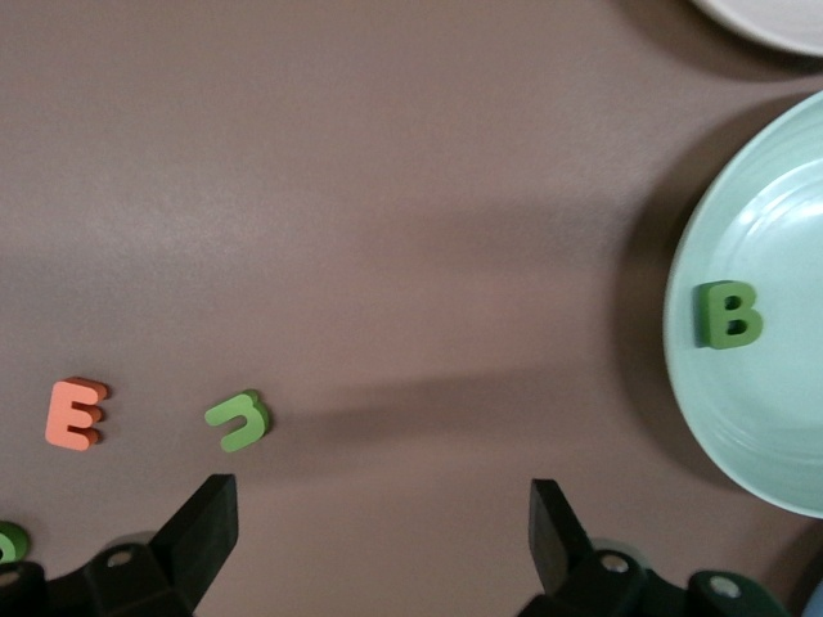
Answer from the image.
<question>If a curtain were drawn across the photo starting from the right edge, would the orange letter at pixel column 72, row 411 be hidden before the centre is?</question>
<answer>No.</answer>
<question>If the robot exchanged the positions of the orange letter at pixel column 72, row 411 and the green letter at pixel column 729, row 321, would the orange letter at pixel column 72, row 411 appear on the right or left of the green letter at pixel column 729, row 321?</question>
<answer>Right.</answer>
<question>Hand placement for shoving the green letter at pixel column 729, row 321 toward the gripper: right or left side of it, from the camera's view?</question>
<answer>Right.</answer>
